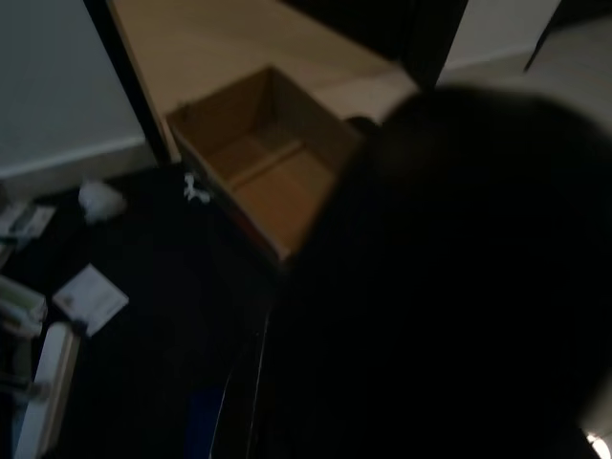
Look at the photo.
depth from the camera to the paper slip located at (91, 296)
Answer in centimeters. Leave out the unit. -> 74.9
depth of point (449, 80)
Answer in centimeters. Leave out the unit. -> 125.3
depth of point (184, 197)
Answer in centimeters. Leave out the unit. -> 89.3
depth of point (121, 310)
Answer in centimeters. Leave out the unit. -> 73.8
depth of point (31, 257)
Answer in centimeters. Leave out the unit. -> 78.6
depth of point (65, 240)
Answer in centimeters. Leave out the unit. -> 80.8
